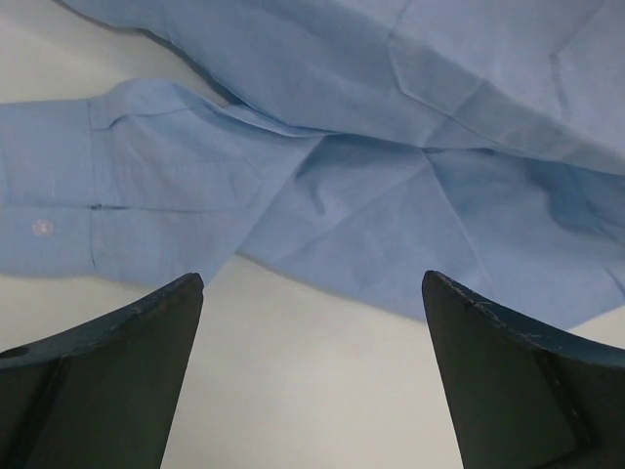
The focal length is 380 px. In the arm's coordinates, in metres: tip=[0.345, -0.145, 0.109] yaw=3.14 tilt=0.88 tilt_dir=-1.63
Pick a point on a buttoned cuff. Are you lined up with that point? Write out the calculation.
Buttoned cuff: at (59, 220)
Spot straight below the gripper: (304, 260)
Error right in the image ~ -0.152 m
Error up in the image ~ 0.027 m
Image right, in the arm's axes = (cos(yaw), sin(yaw)) = (cos(3.14), sin(3.14)) = (-1.000, 0.002)
Image up, in the arm's axes = (-sin(yaw), cos(yaw)) = (-0.002, -1.000)
Move = error right * image right + error up * image up = -0.152 * (-1.000, 0.002) + 0.027 * (-0.002, -1.000) = (0.152, -0.027) m
Goal = tip + move = (0.345, -0.145) + (0.152, -0.027) = (0.497, -0.172) m
Length of the move = sqrt(0.152**2 + (-0.027)**2) = 0.154 m
Lined up (within 0.02 m)? 0.154 >= 0.02, so no
